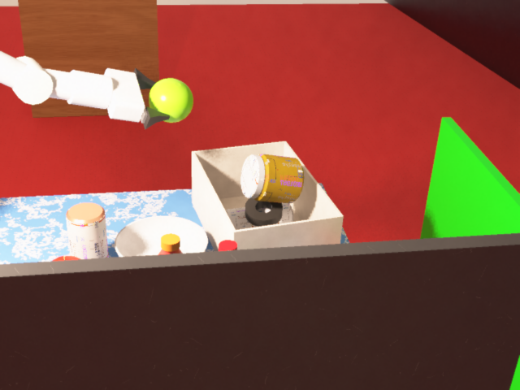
### What's the camera's distance to the jar seen at x=272, y=178? No need to be exact. Answer in a sentence.
From the viewpoint of this photo, the jar seen at x=272, y=178 is 1.3 metres away.

### Is the can seen at x=87, y=231 nearer to the camera than the point at x=231, y=356, or the other way round? Answer in a sentence.
Comparing the point at x=231, y=356 with the can seen at x=87, y=231, the nearer to the camera is the point at x=231, y=356.

### Okay, the point at x=220, y=164 versus the point at x=362, y=235: which one's closer to the camera? Answer in a sentence.
When the point at x=220, y=164 and the point at x=362, y=235 are compared by distance to the camera, the closer is the point at x=220, y=164.

### Okay, the point at x=244, y=109 versus the point at x=237, y=15: which one's closer to the camera? Answer in a sentence.
Between the point at x=237, y=15 and the point at x=244, y=109, the nearer to the camera turns out to be the point at x=244, y=109.

